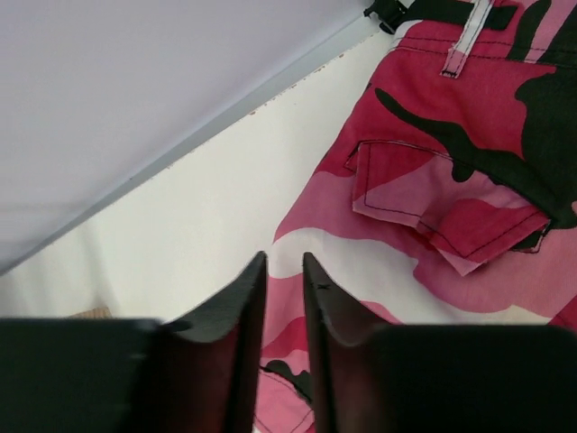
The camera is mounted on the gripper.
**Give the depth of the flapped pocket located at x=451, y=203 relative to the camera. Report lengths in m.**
The distance from the camera to the flapped pocket located at x=451, y=203 is 0.214 metres.

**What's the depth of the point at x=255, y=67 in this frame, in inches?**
From the viewpoint of this photo, the point at x=255, y=67 is 11.9 inches away.

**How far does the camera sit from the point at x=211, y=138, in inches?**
From the lens, the point at x=211, y=138 is about 14.2 inches away.

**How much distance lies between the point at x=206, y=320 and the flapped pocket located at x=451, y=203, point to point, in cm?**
Taking depth into account, the point at x=206, y=320 and the flapped pocket located at x=451, y=203 are 18.2 centimetres apart.

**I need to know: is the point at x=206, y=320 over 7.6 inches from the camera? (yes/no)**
no

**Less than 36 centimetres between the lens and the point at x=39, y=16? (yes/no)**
yes

